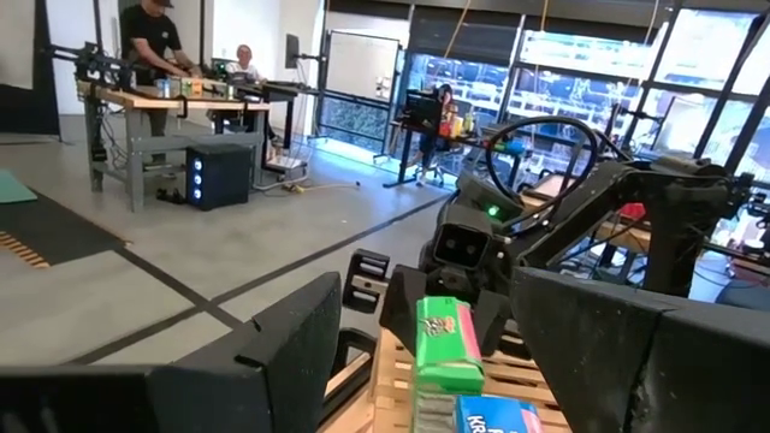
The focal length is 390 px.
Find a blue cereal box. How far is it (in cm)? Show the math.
Pixel: (487, 414)
Edge pixels: (456, 414), (535, 414)
Size in pixels = 535 - 456 = 79 px
Physical size: about 3.8 cm
Depth = focal length * physical size / size in pixels = 390 * 3.8 / 79 = 18.8 cm
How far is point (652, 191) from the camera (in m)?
0.451
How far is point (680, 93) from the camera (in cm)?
339.8
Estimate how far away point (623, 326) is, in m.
0.064
